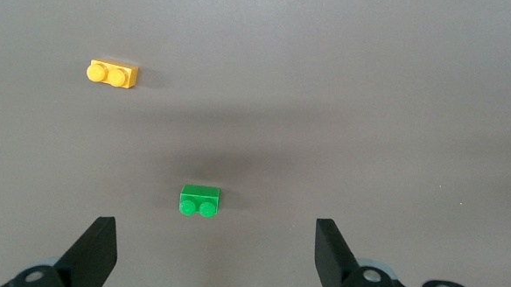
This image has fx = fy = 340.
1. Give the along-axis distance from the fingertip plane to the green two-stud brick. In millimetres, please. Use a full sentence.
Ignoring sideways offset, the green two-stud brick is ahead of the fingertips along the gripper's pointing direction by 377 mm.
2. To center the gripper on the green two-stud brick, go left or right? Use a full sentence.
To reach the green two-stud brick, the hand has to go left.
